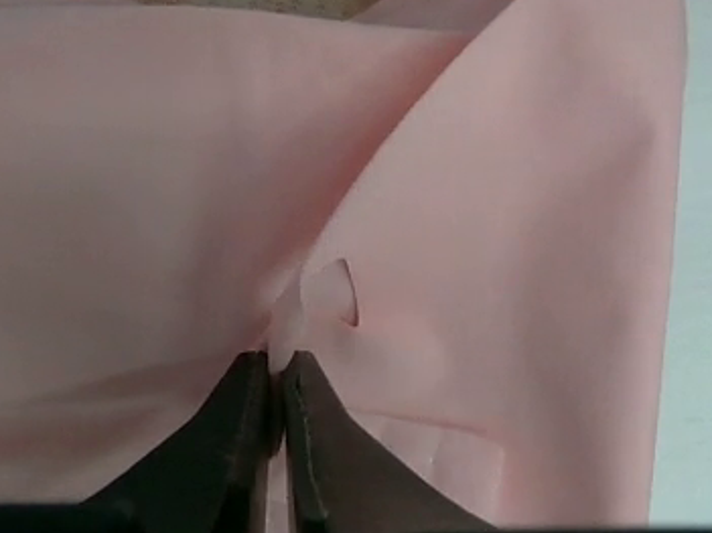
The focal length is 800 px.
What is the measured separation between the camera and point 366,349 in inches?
5.92

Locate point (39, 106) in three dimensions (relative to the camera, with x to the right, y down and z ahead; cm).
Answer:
(-5.0, -2.5, 12.0)

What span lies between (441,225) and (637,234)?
0.036 m

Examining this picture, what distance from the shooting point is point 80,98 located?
121 mm

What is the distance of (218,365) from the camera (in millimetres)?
142

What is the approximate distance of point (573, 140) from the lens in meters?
0.144

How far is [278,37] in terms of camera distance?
127 millimetres

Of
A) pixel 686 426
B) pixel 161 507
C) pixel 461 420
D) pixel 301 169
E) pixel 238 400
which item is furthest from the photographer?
pixel 686 426

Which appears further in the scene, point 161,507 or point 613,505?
point 613,505

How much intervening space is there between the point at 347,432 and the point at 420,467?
5.9cm

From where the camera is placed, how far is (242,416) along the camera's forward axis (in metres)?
0.107

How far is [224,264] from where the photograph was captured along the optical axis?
0.138 meters

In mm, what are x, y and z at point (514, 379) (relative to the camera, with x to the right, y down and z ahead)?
(31, 22, 160)

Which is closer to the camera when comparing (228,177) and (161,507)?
(161,507)

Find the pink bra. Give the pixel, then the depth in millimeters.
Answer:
(19, 311), 129 millimeters

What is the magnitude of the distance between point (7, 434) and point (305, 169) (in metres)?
0.071

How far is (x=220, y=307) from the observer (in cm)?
14.0

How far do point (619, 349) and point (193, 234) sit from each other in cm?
8.2
